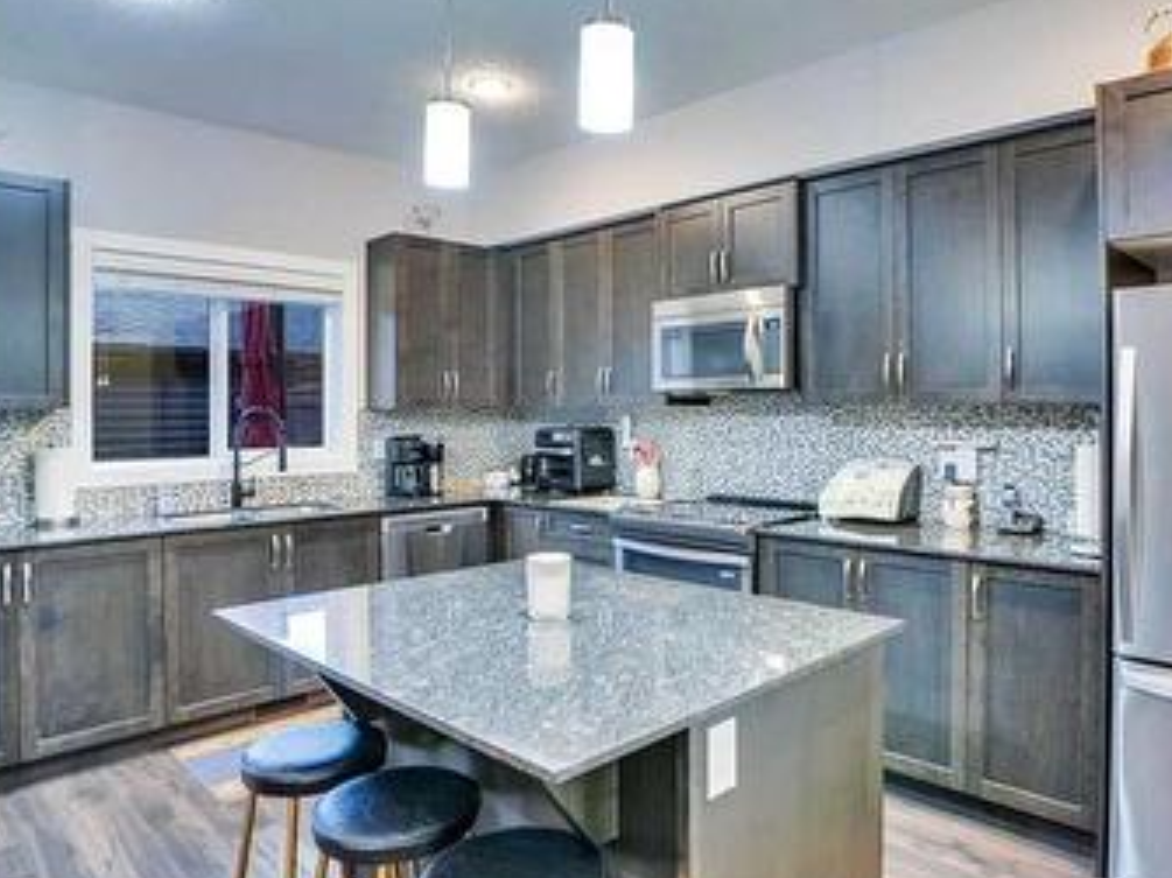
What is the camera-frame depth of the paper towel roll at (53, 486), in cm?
358.2
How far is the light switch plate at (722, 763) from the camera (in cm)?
147.7
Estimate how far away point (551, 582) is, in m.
1.941
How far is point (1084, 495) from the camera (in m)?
2.838
